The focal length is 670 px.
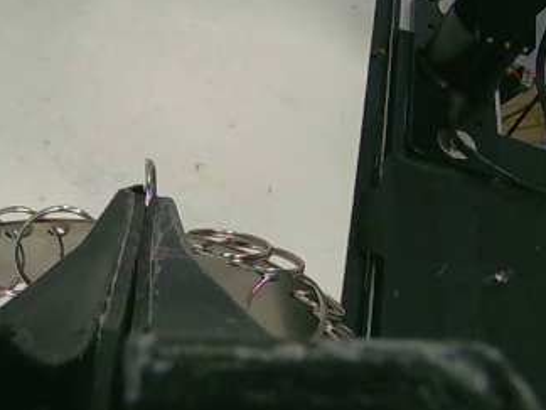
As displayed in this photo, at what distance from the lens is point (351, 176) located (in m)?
0.476

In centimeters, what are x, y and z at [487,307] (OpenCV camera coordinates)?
(13.2, 6.2, 44.7)

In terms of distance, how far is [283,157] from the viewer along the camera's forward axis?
1.534 feet

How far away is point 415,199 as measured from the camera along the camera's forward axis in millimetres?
481

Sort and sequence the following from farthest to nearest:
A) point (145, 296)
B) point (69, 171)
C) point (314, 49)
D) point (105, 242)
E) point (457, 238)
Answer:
point (314, 49)
point (457, 238)
point (69, 171)
point (105, 242)
point (145, 296)

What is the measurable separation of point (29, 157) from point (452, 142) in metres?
0.304

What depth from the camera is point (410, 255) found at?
45.4 centimetres

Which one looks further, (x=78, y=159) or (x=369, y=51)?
(x=369, y=51)

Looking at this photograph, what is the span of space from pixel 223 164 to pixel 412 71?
19.2cm

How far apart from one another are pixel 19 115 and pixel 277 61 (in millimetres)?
206

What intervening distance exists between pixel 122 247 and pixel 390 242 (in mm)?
362

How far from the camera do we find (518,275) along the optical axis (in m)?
0.469

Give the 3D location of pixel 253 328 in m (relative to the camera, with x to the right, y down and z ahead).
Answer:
(-0.003, 0.014, 0.081)

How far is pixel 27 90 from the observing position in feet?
1.422

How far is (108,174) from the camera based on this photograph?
0.416 meters

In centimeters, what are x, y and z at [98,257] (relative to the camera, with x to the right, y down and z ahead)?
(-2.7, 0.8, 10.1)

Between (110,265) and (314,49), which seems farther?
(314,49)

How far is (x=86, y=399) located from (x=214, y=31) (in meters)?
0.493

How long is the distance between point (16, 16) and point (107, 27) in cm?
7.0

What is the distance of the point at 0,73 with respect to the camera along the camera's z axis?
43.5cm

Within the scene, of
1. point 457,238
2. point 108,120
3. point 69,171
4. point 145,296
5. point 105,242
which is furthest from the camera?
point 457,238

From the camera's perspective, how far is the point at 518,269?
471 mm

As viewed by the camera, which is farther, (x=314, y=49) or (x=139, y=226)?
(x=314, y=49)
